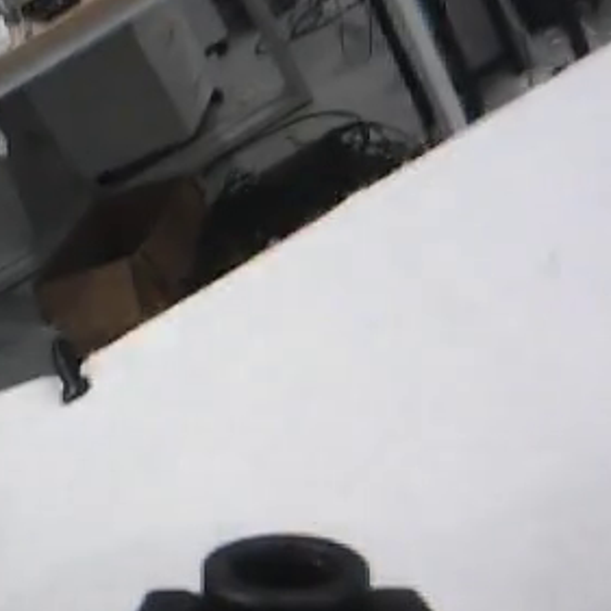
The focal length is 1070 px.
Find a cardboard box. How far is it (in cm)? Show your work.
Location: (120, 270)
Edges: (42, 310), (206, 211)
Size in the image = √((206 − 42)² + (310 − 211)²) = 192 px
True size ≈ 40.4 cm
Depth = focal length × true size / size in the image = 1070 × 40.4 / 192 = 225.1 cm
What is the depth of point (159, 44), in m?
3.041
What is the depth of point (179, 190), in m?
2.261
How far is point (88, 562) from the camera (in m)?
0.561
